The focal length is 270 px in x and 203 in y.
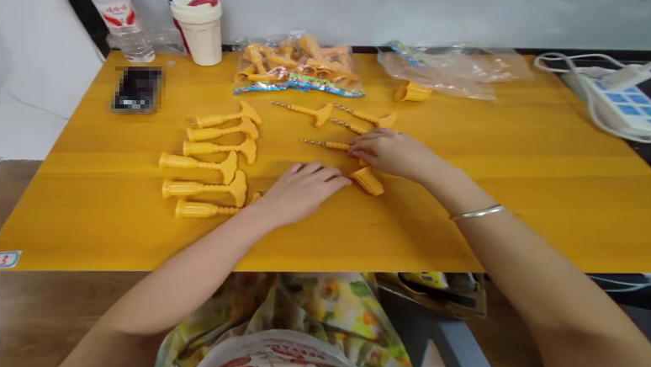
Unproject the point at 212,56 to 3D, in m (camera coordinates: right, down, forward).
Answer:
(-0.227, -0.348, 0.479)

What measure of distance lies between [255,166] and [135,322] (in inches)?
11.17

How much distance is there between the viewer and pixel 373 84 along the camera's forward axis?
1.886 ft

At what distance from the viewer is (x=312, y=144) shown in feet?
1.483

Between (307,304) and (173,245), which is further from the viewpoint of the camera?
(307,304)

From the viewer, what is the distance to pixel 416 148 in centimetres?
37.4

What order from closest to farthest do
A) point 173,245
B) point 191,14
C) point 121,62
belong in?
point 173,245
point 191,14
point 121,62

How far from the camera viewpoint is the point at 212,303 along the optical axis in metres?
0.471

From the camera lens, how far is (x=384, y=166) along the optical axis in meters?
0.387

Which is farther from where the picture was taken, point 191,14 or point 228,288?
point 228,288

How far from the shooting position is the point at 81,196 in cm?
32.0

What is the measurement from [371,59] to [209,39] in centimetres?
37.8

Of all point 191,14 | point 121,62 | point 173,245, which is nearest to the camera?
point 173,245

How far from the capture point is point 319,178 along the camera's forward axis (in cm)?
35.3

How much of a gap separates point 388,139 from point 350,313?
1.338 feet

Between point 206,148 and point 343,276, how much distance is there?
40.7 cm

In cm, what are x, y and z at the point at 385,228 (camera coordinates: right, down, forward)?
(8.1, 8.4, 43.1)

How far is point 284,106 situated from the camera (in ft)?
1.568

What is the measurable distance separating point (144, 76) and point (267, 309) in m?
0.707

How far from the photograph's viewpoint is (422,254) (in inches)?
17.68

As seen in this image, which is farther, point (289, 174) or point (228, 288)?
point (228, 288)

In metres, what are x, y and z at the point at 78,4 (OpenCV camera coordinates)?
(-0.446, -0.438, 0.353)

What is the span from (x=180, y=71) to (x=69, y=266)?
0.502 meters
